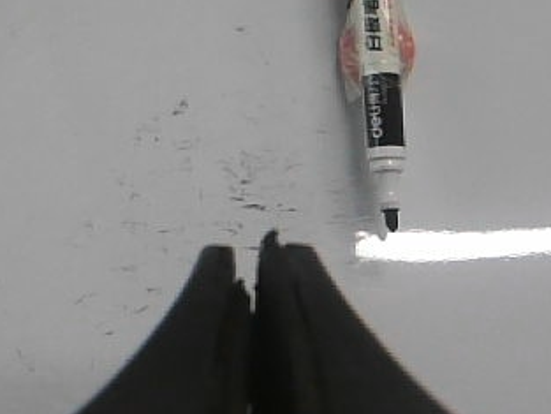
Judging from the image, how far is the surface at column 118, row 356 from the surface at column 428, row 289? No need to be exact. 12 centimetres
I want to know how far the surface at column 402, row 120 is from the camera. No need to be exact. 32 centimetres
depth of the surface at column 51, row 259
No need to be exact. 34 centimetres
